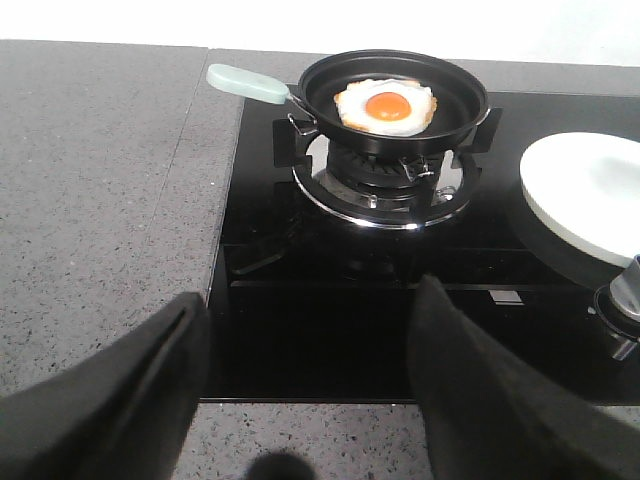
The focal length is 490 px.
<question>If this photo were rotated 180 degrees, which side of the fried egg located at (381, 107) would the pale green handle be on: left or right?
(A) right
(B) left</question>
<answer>(A)</answer>
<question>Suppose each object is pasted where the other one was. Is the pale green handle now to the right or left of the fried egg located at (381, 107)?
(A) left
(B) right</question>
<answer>(B)</answer>
